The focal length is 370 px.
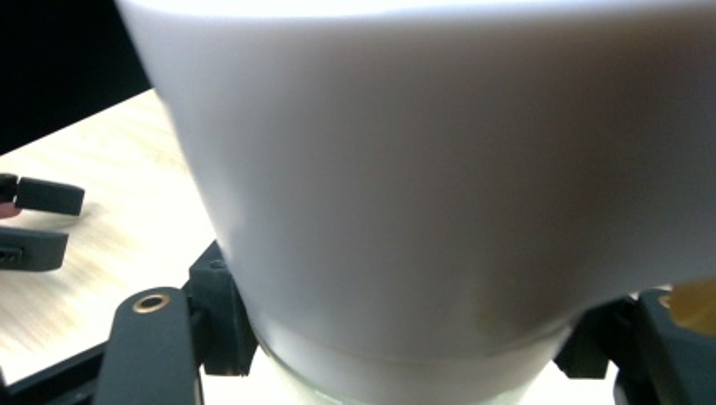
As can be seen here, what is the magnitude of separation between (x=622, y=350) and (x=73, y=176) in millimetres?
422

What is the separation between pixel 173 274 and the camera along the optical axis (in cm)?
23.5

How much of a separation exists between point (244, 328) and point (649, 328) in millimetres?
75

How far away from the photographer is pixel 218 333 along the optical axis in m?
0.075

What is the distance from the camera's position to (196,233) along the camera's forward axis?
0.871 ft

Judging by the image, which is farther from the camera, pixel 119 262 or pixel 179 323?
pixel 119 262

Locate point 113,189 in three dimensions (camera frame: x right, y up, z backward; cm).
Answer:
(-21.2, 1.1, -31.8)

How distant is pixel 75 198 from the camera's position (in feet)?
0.910

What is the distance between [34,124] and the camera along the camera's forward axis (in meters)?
0.452

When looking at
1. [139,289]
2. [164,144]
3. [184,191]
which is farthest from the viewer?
[164,144]

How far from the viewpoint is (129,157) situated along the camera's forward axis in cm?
36.1

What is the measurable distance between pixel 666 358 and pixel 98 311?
0.260m

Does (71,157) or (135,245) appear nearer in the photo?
(135,245)

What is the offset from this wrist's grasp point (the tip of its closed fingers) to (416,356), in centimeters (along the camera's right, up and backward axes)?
(0.1, -1.9, 5.1)

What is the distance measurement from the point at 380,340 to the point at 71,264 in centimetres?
27.7

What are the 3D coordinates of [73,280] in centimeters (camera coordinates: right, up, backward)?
(-18.5, -5.1, -23.7)

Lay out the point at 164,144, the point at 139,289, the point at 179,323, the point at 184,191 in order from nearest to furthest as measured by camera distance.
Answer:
the point at 179,323
the point at 139,289
the point at 184,191
the point at 164,144

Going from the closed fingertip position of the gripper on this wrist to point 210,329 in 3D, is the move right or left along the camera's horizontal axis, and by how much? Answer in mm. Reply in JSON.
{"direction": "left", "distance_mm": 39}

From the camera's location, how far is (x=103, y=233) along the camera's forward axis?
27.3 cm

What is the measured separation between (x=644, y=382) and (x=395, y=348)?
0.046 meters

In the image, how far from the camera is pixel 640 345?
2.47 inches

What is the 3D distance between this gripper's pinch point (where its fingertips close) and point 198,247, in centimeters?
18.6

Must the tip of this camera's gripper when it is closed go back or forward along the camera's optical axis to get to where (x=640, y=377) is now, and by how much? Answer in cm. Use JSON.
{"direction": "back", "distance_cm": 4.7}

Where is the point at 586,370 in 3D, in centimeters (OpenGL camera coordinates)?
(4.8, -3.5, -7.6)

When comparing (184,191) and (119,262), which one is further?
(184,191)

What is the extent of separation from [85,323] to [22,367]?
3.1 centimetres

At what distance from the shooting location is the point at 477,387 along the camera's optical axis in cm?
6.9
